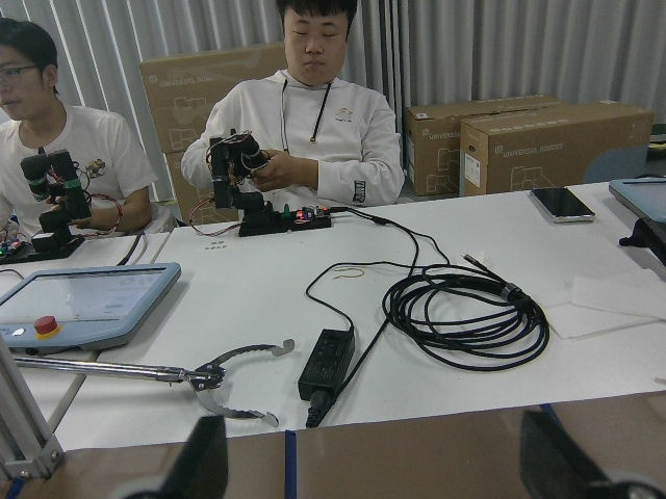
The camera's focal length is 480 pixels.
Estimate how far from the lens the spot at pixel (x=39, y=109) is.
about 1.24 meters
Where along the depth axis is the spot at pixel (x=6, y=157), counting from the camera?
about 1.30 meters
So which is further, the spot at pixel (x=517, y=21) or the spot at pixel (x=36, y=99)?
the spot at pixel (x=517, y=21)
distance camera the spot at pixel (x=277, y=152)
about 1.20 meters
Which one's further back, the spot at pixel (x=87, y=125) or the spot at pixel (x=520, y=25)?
the spot at pixel (x=520, y=25)
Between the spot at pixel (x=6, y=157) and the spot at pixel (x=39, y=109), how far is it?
about 0.18 meters
